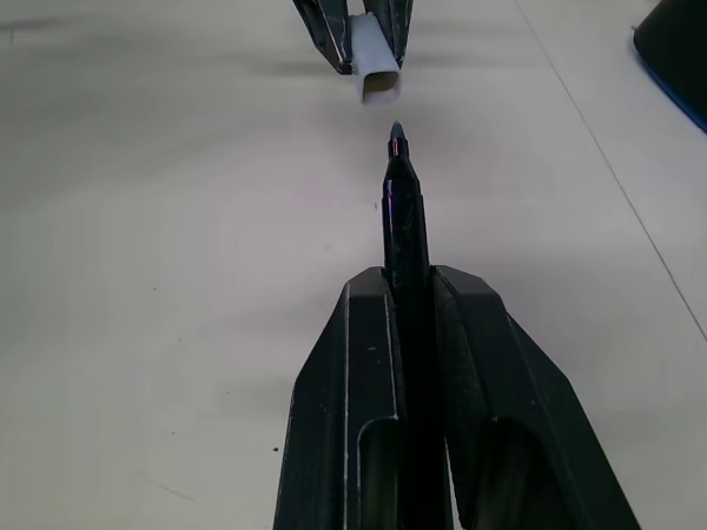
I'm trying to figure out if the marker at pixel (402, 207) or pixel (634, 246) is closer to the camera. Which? the marker at pixel (402, 207)
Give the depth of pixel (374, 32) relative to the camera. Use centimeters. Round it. 13 cm
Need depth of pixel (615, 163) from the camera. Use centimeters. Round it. 31 cm
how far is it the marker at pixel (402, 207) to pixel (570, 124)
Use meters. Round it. 0.28 m
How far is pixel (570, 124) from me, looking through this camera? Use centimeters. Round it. 33 cm
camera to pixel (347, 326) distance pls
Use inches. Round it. 3 in
